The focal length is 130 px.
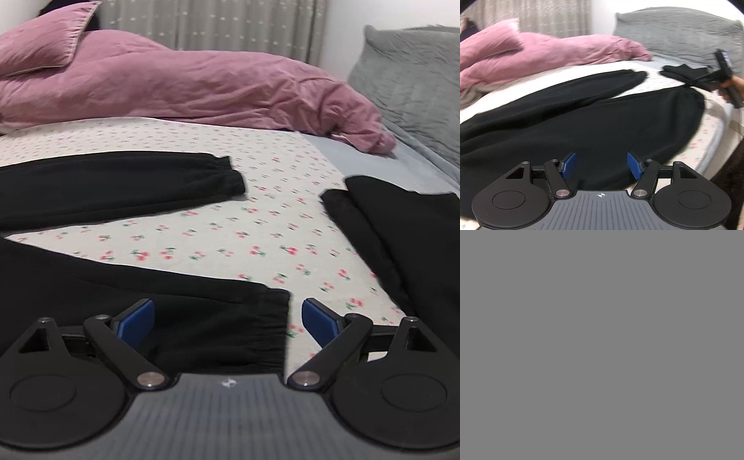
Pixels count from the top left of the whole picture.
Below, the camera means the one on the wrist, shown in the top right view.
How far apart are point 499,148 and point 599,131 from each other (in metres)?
0.20

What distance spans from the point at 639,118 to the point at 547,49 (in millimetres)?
669

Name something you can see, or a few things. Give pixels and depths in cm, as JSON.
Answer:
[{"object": "white wall", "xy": [602, 17], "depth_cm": 190.3}, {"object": "black pants", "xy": [602, 123], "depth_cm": 26.3}]

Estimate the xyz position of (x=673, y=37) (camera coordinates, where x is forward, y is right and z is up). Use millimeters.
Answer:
(979, 706, 854)

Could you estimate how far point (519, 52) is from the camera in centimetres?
55.8

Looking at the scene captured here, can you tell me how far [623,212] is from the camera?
0.05 m

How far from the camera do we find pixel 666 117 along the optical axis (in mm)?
287

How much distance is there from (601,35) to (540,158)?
3.448ft

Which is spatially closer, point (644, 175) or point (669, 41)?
point (644, 175)

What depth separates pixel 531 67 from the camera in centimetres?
59.4

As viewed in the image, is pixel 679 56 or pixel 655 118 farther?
pixel 679 56

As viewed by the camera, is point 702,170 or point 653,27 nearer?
point 702,170

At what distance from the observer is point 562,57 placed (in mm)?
688

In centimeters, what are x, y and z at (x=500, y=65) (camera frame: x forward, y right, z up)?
(49.2, -53.6, 30.0)

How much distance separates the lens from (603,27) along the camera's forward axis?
1.98 meters

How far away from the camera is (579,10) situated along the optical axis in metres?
1.87

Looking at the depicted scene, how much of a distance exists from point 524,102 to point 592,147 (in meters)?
0.29

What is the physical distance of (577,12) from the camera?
74.20 inches
